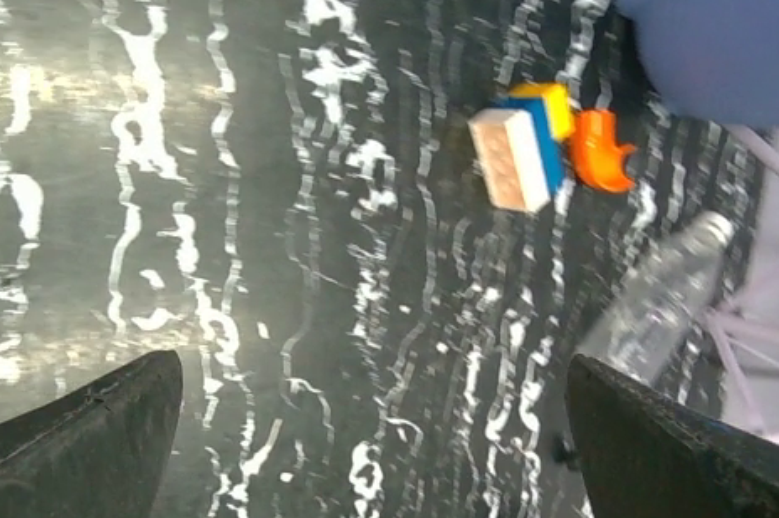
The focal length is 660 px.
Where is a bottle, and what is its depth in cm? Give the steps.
Location: (667, 292)
Endpoints: (631, 270), (698, 317)
Size in pixels = sqrt((698 - 631)**2 + (317 - 270)**2) = 82 px
Actual size ~ 7.0 cm
Distance from the camera = focal length * actual size / size in pixels = 660 * 7.0 / 82 = 56.3 cm
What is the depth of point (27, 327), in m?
0.28
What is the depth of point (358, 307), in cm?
39.7
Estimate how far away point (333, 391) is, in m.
0.40
